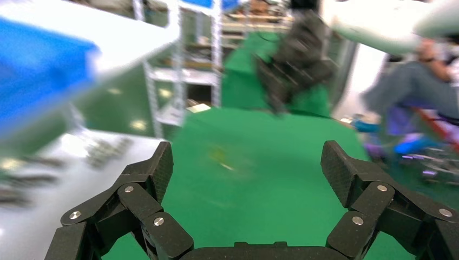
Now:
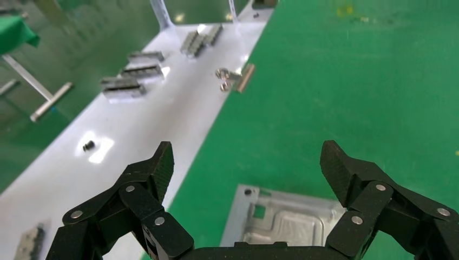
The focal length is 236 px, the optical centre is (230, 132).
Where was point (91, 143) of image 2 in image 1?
out of view
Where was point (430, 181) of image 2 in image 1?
out of view
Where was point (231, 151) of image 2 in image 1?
out of view
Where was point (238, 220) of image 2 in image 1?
out of view
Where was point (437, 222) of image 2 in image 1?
on the gripper
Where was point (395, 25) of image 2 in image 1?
[268, 190]
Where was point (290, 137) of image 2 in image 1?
out of view
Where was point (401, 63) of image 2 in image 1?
[265, 228]
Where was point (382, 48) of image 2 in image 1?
[256, 211]
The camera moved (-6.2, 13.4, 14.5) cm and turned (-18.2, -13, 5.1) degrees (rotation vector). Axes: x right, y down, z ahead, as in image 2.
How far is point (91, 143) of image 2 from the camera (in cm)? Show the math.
Match in image 1: out of view, so can't triangulate
Estimated depth ≈ 46.9 cm
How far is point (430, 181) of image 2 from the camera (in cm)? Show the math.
Match in image 1: out of view, so can't triangulate
Estimated depth ≈ 23.9 cm
